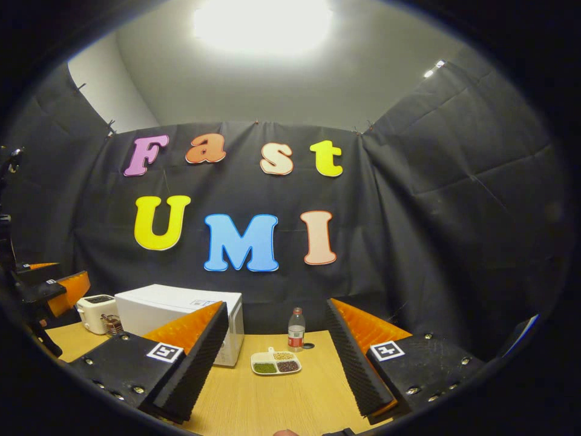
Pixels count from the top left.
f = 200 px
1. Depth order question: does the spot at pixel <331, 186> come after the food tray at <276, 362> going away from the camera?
Yes.
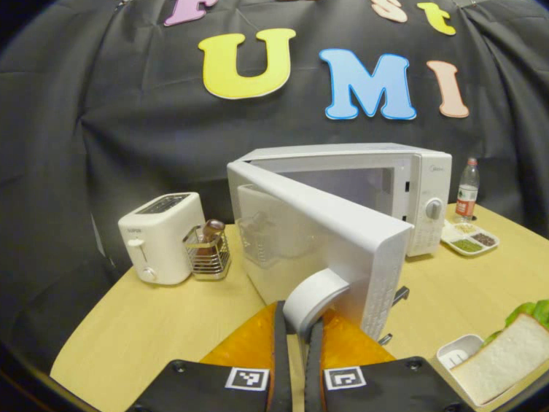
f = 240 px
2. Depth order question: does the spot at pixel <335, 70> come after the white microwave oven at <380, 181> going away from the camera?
Yes.
